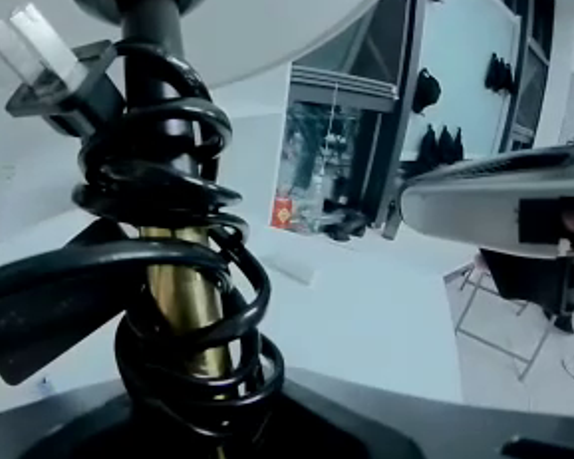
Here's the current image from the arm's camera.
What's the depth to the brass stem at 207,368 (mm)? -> 81 millimetres from the camera.
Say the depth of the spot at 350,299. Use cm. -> It's roughly 47.2 centimetres from the lens.
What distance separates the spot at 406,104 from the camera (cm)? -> Looks like 149.5 centimetres.
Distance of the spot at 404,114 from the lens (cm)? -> I'd say 151.7 centimetres.
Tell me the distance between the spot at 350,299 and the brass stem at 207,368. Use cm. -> Around 41.5 centimetres, point to point.
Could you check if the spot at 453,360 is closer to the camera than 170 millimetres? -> no
